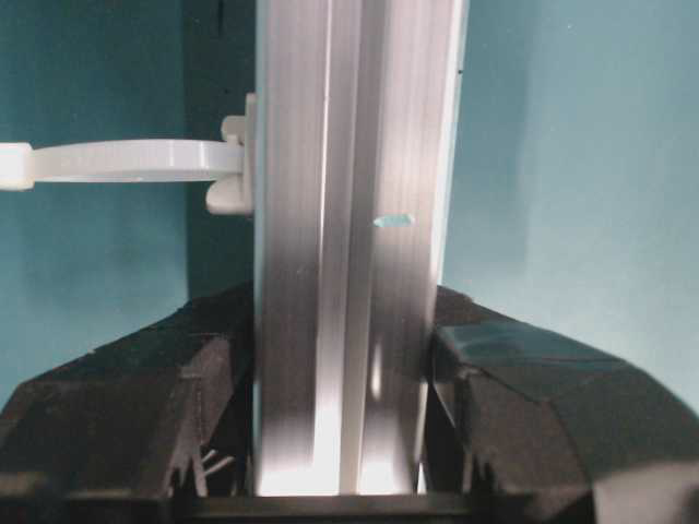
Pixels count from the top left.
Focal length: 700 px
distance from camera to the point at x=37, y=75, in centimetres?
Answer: 15.5 cm
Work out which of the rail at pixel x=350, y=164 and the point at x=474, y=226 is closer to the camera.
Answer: the rail at pixel x=350, y=164
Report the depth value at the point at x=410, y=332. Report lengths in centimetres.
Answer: 11.6 cm
